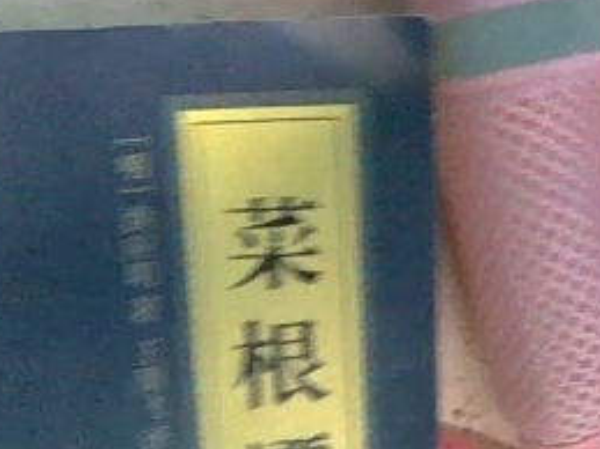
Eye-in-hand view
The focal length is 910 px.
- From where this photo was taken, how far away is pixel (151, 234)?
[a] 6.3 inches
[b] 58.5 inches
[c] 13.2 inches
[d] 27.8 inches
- a
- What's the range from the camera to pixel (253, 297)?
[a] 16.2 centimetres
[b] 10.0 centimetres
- a
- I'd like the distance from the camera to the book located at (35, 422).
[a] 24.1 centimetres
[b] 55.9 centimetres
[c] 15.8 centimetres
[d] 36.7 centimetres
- c
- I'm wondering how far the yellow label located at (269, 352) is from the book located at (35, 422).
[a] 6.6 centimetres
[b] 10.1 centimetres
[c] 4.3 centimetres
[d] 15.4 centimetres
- c
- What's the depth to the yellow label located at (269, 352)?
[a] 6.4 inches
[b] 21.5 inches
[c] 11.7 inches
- a
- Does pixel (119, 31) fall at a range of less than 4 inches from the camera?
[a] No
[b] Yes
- a
